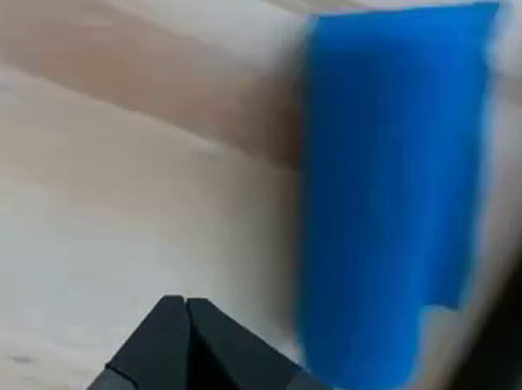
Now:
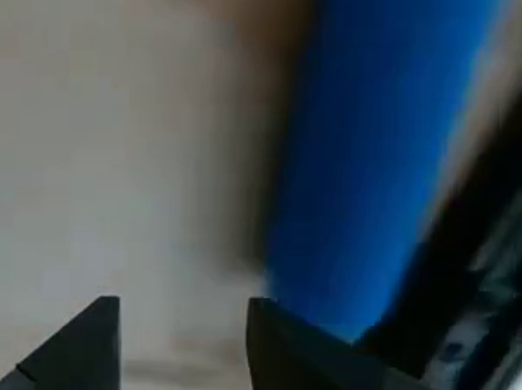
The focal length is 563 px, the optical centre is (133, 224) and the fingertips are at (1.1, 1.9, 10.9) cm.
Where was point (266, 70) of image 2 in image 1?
[270, 172]
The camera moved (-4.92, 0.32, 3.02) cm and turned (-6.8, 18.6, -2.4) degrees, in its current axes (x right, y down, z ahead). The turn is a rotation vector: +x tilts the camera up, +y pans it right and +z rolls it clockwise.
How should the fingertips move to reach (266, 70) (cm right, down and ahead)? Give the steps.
Match in image 1: (270, 172)
Lens distortion: small
Without the rotation = (270, 172) rotated by (6.8, -18.6, 2.4) degrees = (89, 107)
Shift in x = 89 - 266 = -177 px
Pixels from centre = 89 - 133 = -44 px
Depth = (focal length × move right - pixels from centre × move ahead) / shift = (563 × (-4.92) - (-44) × 3.02) / (-177) = (-2769.96 - (-132.88)) / (-177) = -2637.08 / (-177) = 14.9 cm
Right of the camera = (x - centre x) × depth / focal length = (266 - 133) × 14.9 / 563 = 3.5 cm
Down from the camera = (y - centre y) × depth / focal length = (70 - 224) × 14.9 / 563 = -4.1 cm
From the fingertips = (right, down, depth) - fingertips = (3.5, -4.1, 14.9) - (1.1, 1.9, 10.9) = (2.4, -6.0, 4.0) cm
Between the fingers? no
